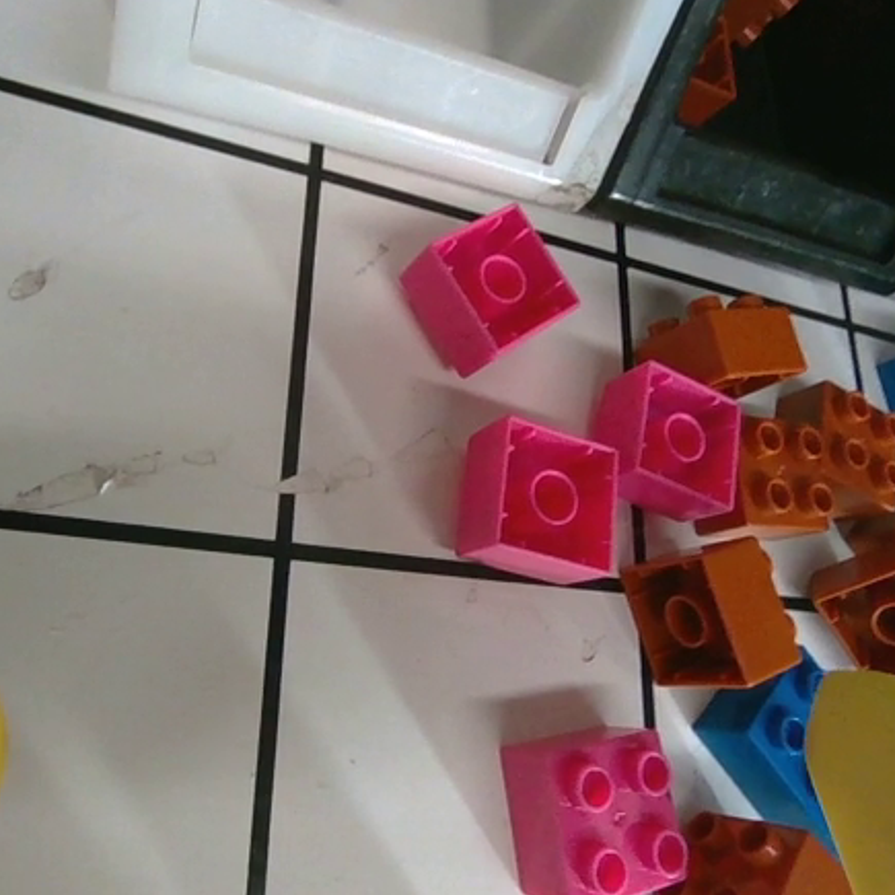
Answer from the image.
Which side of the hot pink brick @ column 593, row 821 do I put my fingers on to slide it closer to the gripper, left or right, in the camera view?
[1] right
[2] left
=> 1
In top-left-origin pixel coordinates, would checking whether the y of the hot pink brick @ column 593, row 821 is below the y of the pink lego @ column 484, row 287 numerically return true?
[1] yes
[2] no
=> 2
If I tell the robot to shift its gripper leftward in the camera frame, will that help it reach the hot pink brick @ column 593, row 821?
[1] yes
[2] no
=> 2
